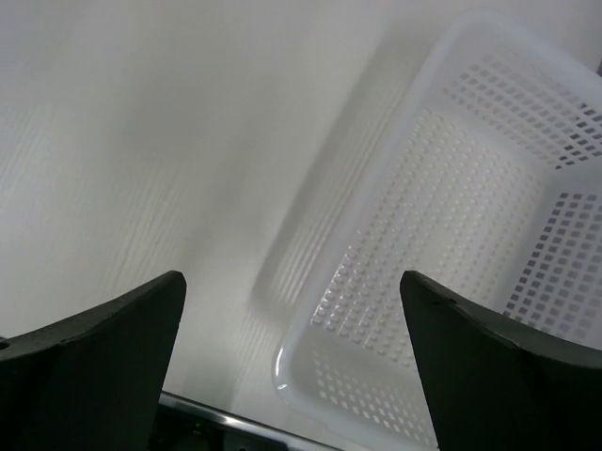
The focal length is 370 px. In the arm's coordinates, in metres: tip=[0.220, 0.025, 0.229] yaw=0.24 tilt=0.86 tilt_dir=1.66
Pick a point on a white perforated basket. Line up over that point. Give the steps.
White perforated basket: at (442, 189)
Spot straight below the gripper: (255, 243)
Offset right in the picture ~ 0.196 m
Offset up in the picture ~ 0.057 m
Picture right, in the arm's axes = (cos(yaw), sin(yaw)) = (cos(0.24), sin(0.24)) = (0.971, 0.238)
Picture up, in the arm's axes = (-sin(yaw), cos(yaw)) = (-0.238, 0.971)
Move = offset right * picture right + offset up * picture up = 0.196 * (0.971, 0.238) + 0.057 * (-0.238, 0.971) = (0.177, 0.102) m
Goal = tip + move = (0.220, 0.025) + (0.177, 0.102) = (0.397, 0.127) m
Distance to move = sqrt(0.177**2 + 0.102**2) = 0.204 m
Already lined up (within 0.02 m)? 0.204 >= 0.02, so no
